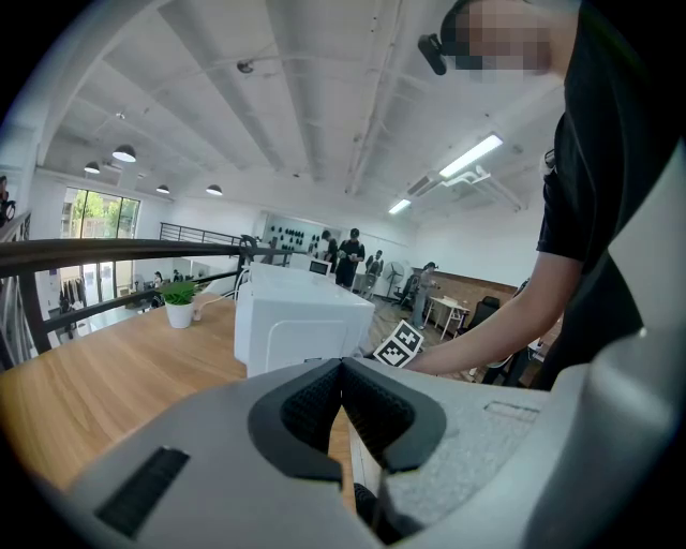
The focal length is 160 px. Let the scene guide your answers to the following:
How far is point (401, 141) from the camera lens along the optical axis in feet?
7.815

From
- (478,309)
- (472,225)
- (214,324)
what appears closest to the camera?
(214,324)

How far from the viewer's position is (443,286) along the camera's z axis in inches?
146.97

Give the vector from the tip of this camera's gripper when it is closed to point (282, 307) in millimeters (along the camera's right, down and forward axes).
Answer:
(-125, 9, 193)

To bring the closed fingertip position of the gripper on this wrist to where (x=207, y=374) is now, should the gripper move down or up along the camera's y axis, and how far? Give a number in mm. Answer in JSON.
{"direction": "down", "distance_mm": 207}

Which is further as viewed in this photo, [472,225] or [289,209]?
[289,209]

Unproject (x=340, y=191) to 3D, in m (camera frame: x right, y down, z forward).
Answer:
(-0.074, -2.748, 4.956)

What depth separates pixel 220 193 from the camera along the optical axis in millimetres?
3934

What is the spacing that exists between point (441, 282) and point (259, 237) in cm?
547.4

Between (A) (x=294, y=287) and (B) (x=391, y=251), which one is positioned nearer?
(A) (x=294, y=287)

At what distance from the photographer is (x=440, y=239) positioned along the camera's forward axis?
4.213 m

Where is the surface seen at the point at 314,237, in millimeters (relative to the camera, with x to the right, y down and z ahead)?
(-907, -1229, 5143)

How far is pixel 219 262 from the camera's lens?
4000mm

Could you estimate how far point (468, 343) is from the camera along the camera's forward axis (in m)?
0.271

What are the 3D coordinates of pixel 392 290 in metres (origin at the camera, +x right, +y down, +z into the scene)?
(1.664, 0.489, 5.228)

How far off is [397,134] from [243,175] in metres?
4.940

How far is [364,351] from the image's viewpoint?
0.424 meters

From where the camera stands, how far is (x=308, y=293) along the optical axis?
395 mm

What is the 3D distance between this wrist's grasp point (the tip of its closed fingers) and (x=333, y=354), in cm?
31.8

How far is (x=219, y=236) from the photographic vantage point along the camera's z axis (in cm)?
460.0

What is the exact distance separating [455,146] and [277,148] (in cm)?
410.4

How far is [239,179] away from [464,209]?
688.2cm

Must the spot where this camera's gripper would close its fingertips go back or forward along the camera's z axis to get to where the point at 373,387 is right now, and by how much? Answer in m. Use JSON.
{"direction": "back", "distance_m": 0.036}

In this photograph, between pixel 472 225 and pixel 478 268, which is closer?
pixel 478 268

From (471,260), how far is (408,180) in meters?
2.417

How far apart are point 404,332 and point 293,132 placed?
4268mm

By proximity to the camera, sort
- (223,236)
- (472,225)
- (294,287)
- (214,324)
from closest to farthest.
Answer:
(294,287) → (214,324) → (472,225) → (223,236)
